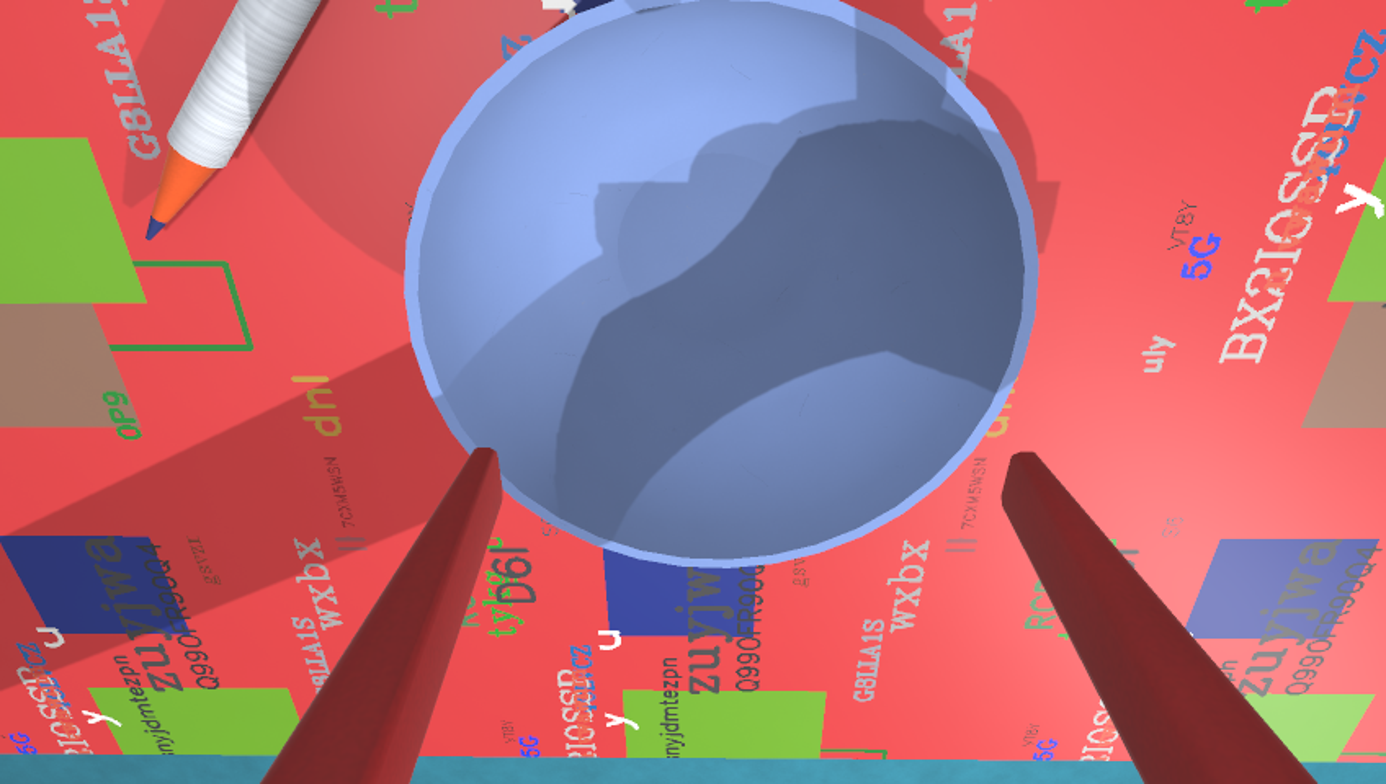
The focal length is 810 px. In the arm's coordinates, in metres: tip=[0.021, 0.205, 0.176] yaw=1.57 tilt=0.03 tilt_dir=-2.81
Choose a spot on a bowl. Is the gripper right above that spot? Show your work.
Bowl: at (721, 276)
Where the gripper would land: (732, 251)
Gap right in the image: about -0.003 m
Gap up in the image: about -0.007 m
Image right, in the arm's axes = (cos(yaw), sin(yaw)) = (cos(1.57), sin(1.57)) = (0.001, 1.000)
Image up, in the arm's axes = (-sin(yaw), cos(yaw)) = (-1.000, 0.001)
Move = gap right * image right + gap up * image up = -0.003 * (0.001, 1.000) + (-0.007) * (-1.000, 0.001) = (0.007, -0.003) m
Goal = tip + move = (0.021, 0.205) + (0.007, -0.003) = (0.028, 0.202) m
Length of the move = sqrt(0.007^2 + (-0.003)^2) = 0.008 m
Lined up (within 0.02 m)? 0.008 < 0.02, so yes
